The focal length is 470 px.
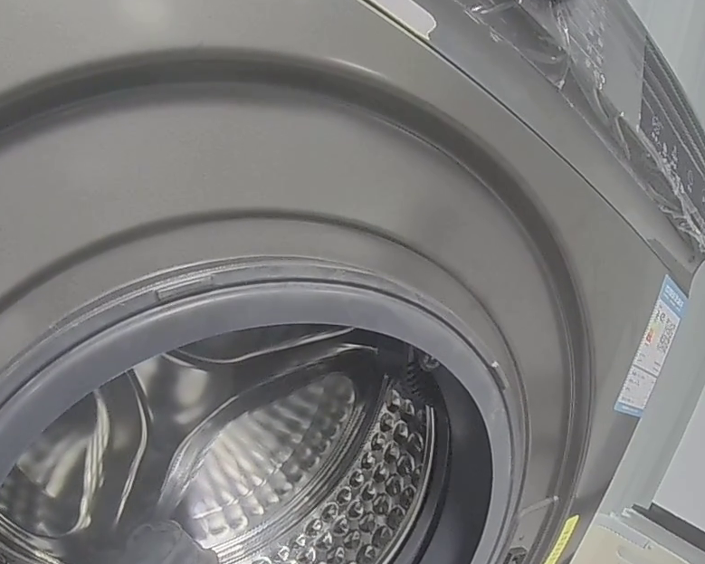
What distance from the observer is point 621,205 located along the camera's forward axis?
0.25m

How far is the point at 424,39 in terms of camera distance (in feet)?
0.55

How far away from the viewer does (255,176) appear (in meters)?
0.16

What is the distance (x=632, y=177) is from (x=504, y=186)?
0.347 feet

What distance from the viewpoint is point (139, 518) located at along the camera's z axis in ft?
1.41

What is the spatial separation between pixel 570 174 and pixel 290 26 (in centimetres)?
15.1

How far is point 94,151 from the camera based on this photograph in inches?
5.24

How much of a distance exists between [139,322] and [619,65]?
0.26 m

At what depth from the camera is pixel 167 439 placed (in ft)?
1.42

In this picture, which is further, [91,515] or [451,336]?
[91,515]

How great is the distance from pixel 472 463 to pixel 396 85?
0.730 feet

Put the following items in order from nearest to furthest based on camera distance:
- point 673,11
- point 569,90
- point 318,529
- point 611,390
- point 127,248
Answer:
point 127,248
point 569,90
point 611,390
point 318,529
point 673,11

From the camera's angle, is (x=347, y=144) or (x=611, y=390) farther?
(x=611, y=390)

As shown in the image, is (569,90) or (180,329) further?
(569,90)

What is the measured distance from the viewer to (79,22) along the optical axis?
0.12m

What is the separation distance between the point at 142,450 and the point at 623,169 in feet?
1.51

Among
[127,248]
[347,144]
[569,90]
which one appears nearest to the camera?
[127,248]

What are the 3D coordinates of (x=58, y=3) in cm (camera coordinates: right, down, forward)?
(-8.1, -7.9, 11.3)

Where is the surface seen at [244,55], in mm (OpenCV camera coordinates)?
(-34, -71, 142)

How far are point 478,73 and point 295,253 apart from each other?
0.334 ft

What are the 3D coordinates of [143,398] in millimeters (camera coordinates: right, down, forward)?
(-199, 104, 418)

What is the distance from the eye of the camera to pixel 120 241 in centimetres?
14.3

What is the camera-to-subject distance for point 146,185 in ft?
0.47
